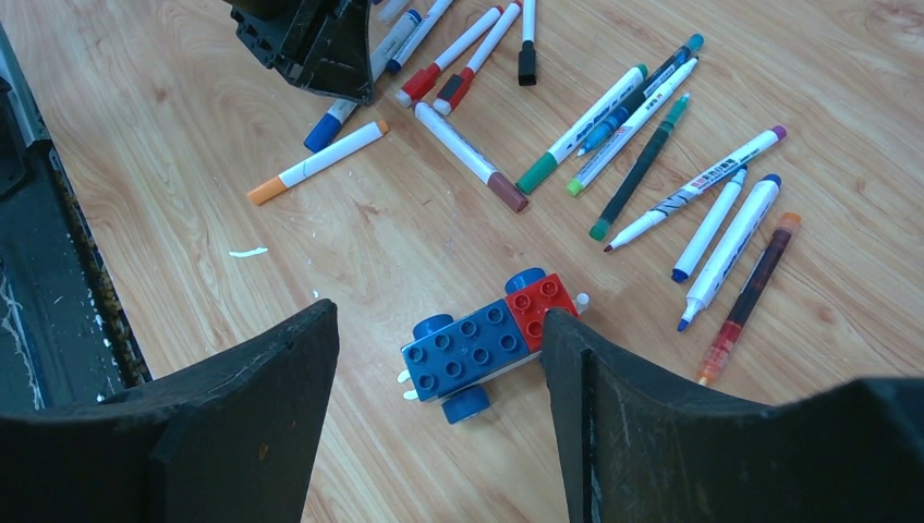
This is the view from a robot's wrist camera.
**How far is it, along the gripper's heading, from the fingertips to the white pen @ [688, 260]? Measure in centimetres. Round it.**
9 centimetres

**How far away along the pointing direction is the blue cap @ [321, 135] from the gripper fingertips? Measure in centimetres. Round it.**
23 centimetres

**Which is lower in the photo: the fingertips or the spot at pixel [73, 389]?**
the spot at pixel [73, 389]

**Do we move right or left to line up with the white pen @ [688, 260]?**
right

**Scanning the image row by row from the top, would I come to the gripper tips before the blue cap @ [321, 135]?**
no

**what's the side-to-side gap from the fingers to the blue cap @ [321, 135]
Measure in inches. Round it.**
left by 4 inches

